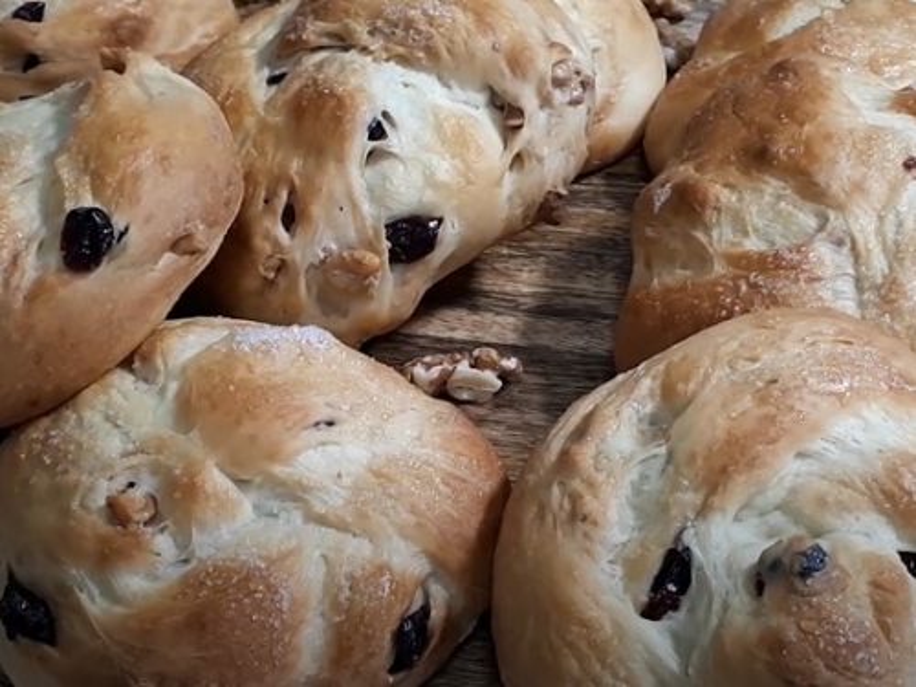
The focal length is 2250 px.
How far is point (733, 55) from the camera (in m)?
0.514
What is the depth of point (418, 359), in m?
0.483
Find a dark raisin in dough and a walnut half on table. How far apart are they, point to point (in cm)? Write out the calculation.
Dark raisin in dough: pixel (669, 585), depth ≈ 39.6 cm
Walnut half on table: pixel (464, 374), depth ≈ 47.6 cm
Gap in the image plane ≈ 5.1 cm
Depth gap = 47.6 - 39.6 = 8.0 cm
Straight-line distance = √(gap in the image plane² + depth gap²) = √(5.1² + 8.0²) = 9.5 cm
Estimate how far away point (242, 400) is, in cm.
42.5
